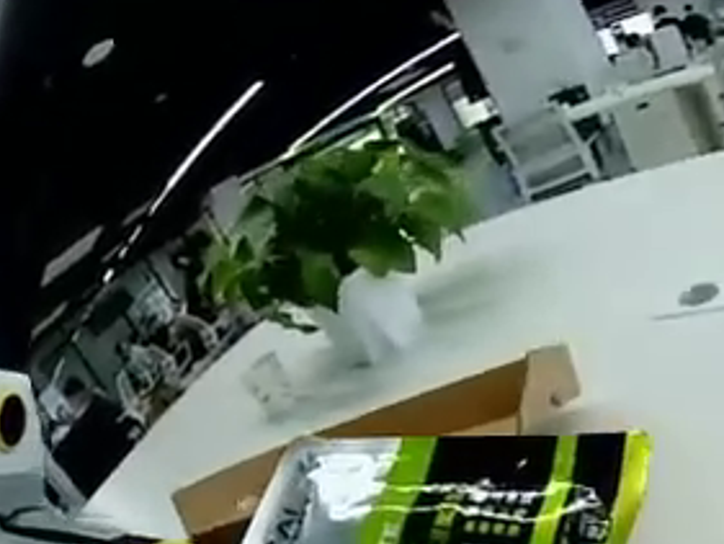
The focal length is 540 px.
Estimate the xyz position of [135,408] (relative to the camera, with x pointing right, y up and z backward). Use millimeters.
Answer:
(-2347, -1159, -5065)

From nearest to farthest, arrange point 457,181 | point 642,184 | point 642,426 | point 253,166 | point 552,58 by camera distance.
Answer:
point 642,426, point 457,181, point 642,184, point 552,58, point 253,166

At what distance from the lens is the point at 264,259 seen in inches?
28.31

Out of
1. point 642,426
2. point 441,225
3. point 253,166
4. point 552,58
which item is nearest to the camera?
point 642,426

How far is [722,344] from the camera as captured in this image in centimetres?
34.1

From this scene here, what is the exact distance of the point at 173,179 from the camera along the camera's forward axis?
613.3 centimetres

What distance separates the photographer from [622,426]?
328mm

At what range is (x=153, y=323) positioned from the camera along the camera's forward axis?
6.019 m

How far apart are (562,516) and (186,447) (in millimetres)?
1075

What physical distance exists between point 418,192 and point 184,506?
47.8cm

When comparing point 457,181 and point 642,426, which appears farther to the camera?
point 457,181

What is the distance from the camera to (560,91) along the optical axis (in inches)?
202.36

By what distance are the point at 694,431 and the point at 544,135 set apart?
3209mm

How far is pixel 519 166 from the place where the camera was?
335.7cm

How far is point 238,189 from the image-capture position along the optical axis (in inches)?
261.87

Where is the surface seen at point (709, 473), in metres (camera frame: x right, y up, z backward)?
(0.191, -0.108, -0.242)

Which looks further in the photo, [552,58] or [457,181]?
[552,58]

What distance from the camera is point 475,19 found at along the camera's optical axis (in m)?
5.370

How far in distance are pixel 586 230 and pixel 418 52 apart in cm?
568.3

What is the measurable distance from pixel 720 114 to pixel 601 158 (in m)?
0.804

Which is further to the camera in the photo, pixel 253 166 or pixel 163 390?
pixel 253 166

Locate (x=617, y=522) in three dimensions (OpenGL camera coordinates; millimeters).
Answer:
(60, -60, -110)

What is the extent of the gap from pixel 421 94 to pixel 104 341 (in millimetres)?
4415
